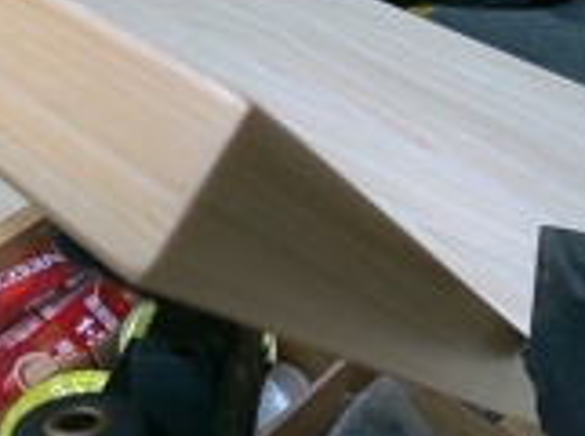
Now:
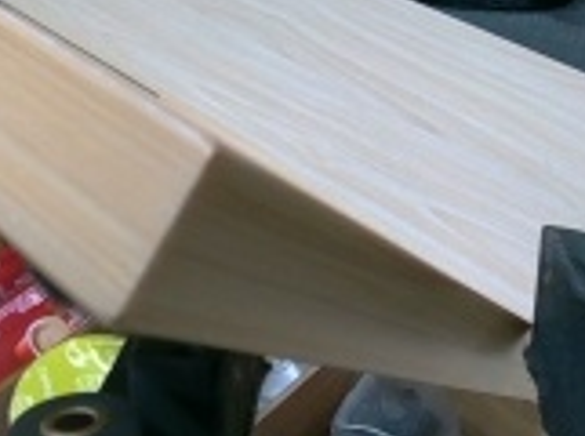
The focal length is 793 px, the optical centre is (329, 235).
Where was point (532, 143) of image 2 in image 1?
[524, 157]
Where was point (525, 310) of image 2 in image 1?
[520, 321]
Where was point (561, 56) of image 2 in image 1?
[562, 53]
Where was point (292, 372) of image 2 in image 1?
[281, 401]
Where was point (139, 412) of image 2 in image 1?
on the gripper
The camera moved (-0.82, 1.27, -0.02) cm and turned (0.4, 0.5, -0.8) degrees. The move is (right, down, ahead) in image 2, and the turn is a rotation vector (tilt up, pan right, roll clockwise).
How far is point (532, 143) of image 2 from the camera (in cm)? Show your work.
Match in image 1: (524, 157)
Lens distortion: small
Without the rotation = (524, 157) rotated by (-0.4, -0.5, 0.8) degrees = (518, 165)
Parallax in y = 165 - 143 = 22 px
Pixels from centre = 165 - 235 = -70 px
Depth = (focal length * move down - pixels from centre * move ahead) / parallax = (793 * 1.27 - (-70) * (-0.02)) / 22 = (1007.11 - 1.4) / 22 = 1005.71 / 22 = 45.7 cm
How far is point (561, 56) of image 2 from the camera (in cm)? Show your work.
Match in image 1: (562, 53)
Lens distortion: small
Without the rotation = (562, 53) rotated by (-0.4, -0.5, 0.8) degrees = (557, 62)
Parallax in y = 62 - 56 = 6 px, too small to triangulate
Depth by eye ≈ 167.0 cm
